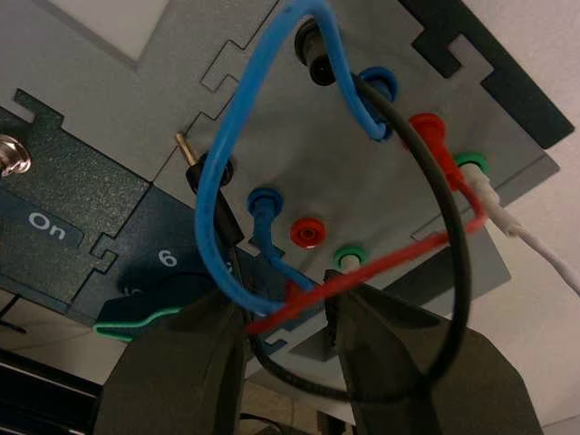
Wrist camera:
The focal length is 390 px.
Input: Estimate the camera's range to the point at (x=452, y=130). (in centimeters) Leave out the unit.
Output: 12.9
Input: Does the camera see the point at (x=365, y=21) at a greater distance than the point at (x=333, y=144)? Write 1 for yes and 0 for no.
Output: 0
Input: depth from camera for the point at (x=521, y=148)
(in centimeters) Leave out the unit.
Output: 13.3
